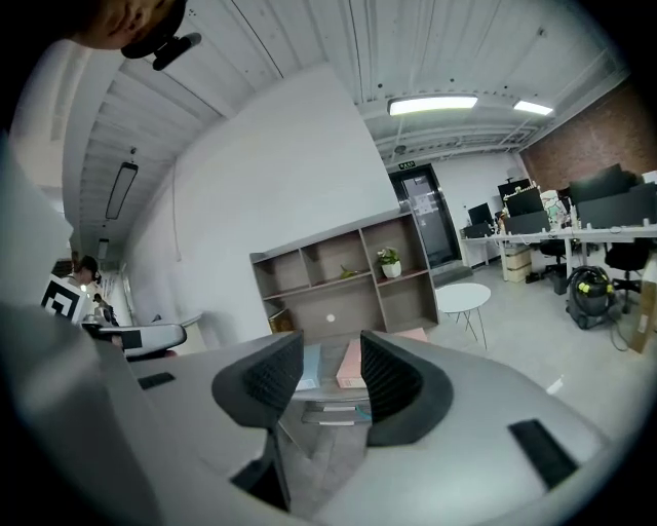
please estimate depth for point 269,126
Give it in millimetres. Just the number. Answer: 889
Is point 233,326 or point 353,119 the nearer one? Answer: point 353,119
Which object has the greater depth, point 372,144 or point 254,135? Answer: point 254,135
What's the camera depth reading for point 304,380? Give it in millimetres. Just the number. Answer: 497
